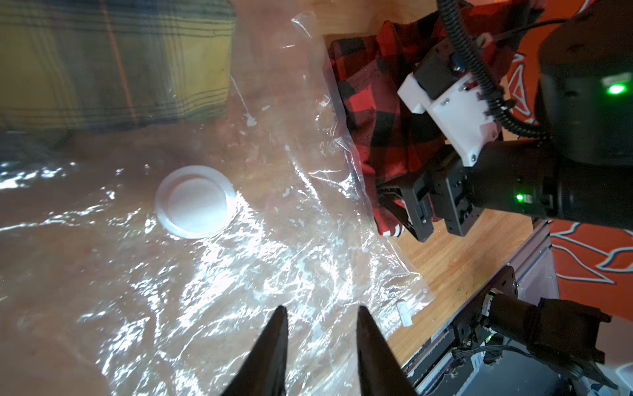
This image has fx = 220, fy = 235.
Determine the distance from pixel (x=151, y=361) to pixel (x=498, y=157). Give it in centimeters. 32.9
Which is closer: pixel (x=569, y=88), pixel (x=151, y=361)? pixel (x=569, y=88)
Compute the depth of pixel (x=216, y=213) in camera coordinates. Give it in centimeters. 17.6
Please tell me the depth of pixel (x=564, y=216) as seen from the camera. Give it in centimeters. 16.3
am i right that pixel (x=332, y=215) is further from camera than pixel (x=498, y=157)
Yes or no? Yes
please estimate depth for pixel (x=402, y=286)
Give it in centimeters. 31.2
